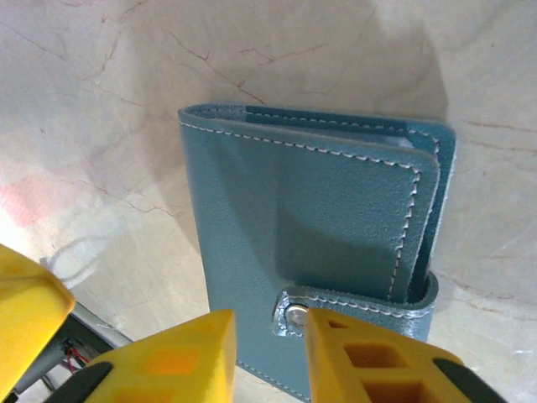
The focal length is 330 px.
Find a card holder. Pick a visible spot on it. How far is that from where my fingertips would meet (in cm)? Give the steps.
Where the fingertips would meet: pixel (269, 326), depth ~ 9.3 cm
Card holder: pixel (317, 205), depth ~ 8.2 cm
Ahead = object depth - fingertip depth = 8.2 - 9.3 = -1.1 cm
Right of the fingertips ~ 1.2 cm
Down from the fingertips ~ -3.4 cm
Total distance = sqrt(ahead**2 + right**2 + down**2) = sqrt((-1.1)**2 + 1.2**2 + (-3.4)**2) = 3.8 cm
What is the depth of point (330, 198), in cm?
7.9
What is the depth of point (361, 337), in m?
0.072
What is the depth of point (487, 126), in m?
0.071
